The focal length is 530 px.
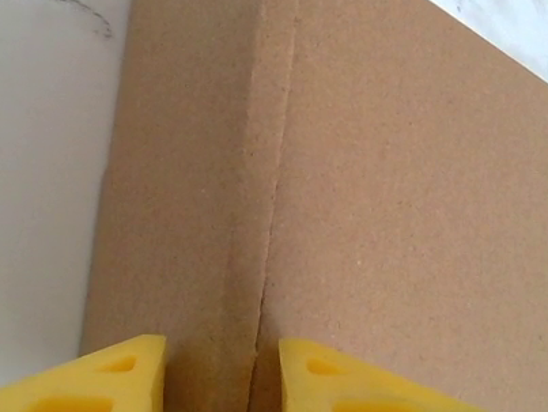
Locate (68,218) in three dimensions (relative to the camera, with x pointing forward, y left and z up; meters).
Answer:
(0.116, 0.046, -0.003)

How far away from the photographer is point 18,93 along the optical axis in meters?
0.107

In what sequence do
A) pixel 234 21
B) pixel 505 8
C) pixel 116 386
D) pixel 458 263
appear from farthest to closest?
1. pixel 505 8
2. pixel 458 263
3. pixel 234 21
4. pixel 116 386

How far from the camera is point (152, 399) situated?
7.3 centimetres

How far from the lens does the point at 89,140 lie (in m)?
0.119

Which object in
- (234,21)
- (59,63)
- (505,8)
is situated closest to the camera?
(234,21)

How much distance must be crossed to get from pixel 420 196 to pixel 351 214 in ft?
0.076

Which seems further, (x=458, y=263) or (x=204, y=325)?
(x=458, y=263)

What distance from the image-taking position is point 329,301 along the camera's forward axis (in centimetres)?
10.4

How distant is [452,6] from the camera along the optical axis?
23.6cm

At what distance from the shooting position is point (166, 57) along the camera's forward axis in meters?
0.107

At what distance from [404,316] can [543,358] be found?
79mm

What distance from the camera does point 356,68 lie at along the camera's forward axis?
0.349 ft

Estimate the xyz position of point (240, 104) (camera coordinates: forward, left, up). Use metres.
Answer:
(0.087, 0.006, 0.017)

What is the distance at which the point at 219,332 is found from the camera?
83mm

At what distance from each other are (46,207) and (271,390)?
0.203ft

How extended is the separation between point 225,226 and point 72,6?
6.8 centimetres

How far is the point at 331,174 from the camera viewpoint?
0.103 meters

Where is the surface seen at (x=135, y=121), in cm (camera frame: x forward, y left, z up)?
(11.3, 3.0, 1.8)

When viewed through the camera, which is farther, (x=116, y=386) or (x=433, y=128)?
(x=433, y=128)

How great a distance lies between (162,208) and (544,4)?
0.946 ft

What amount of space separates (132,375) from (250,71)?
0.050 m

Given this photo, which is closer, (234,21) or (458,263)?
(234,21)
